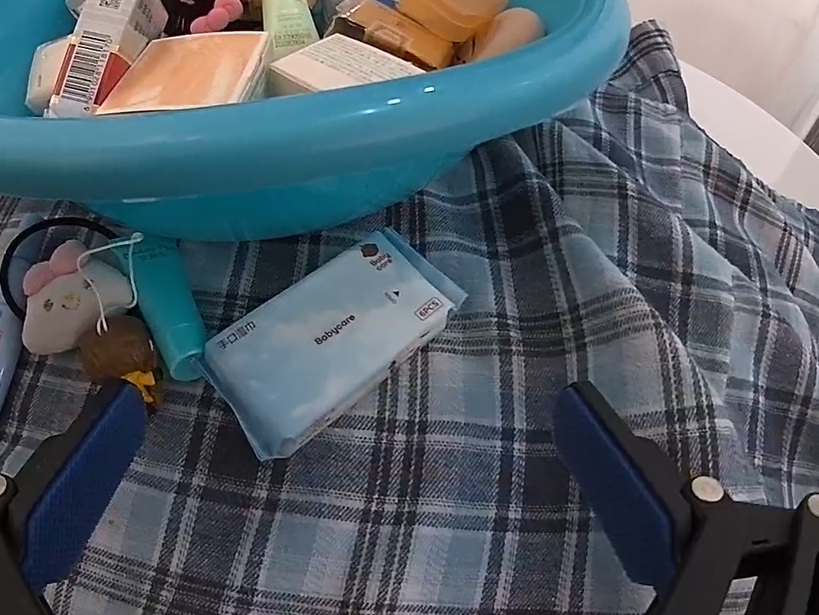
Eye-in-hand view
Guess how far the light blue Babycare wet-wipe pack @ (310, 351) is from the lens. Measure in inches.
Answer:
5.7 inches.
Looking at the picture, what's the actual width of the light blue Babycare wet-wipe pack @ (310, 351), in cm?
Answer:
4.2 centimetres.
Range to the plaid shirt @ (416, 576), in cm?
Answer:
12.0 centimetres.
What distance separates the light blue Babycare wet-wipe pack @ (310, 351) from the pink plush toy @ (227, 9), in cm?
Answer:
20.4 centimetres.
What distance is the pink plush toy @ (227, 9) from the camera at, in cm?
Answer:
25.0 centimetres.
